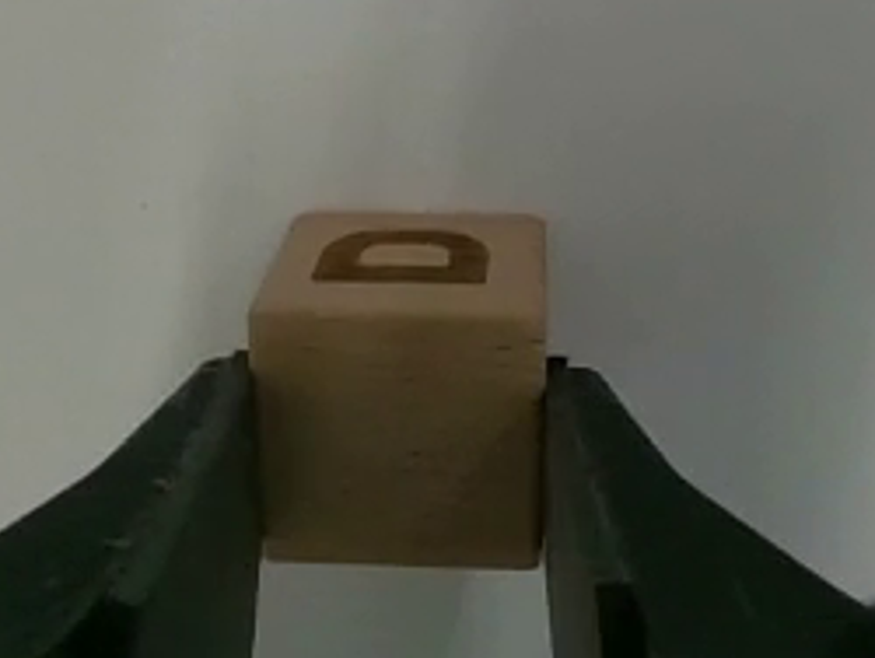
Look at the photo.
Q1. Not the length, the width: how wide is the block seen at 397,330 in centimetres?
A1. 3

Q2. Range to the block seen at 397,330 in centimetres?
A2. 14

